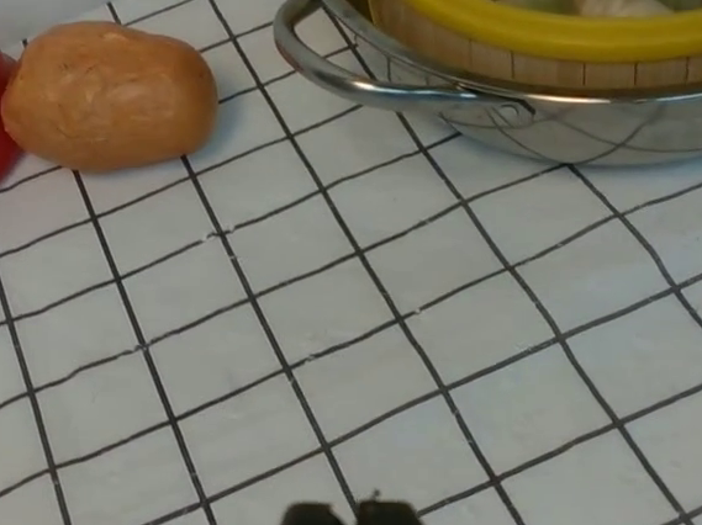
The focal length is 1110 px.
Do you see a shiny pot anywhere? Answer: Yes
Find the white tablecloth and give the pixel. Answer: (515, 346)
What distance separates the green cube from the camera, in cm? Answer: Not in the image
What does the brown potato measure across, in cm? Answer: 8.6 cm
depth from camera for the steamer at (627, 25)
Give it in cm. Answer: 39.2 cm
